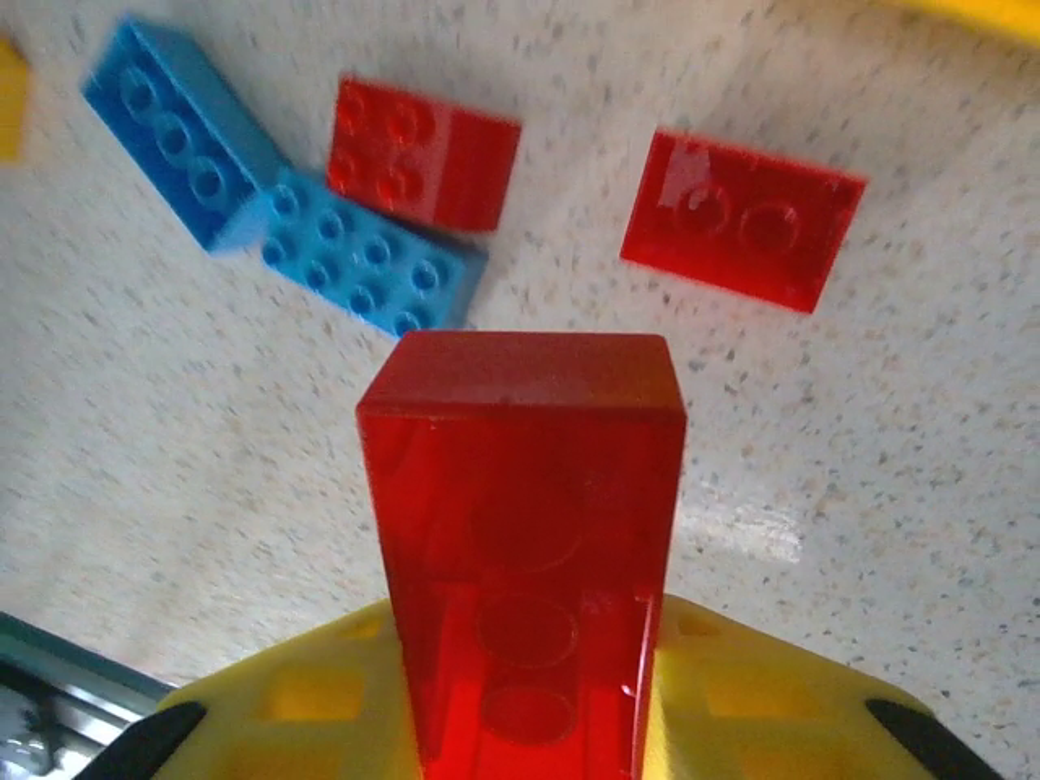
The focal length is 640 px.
A grasp on the blue lego at (164, 101) requires a jaw opening of about 0.037 metres.
Of the pair the blue lego at (164, 101) and the red oblong plastic brick at (525, 450), the one farther out is the blue lego.
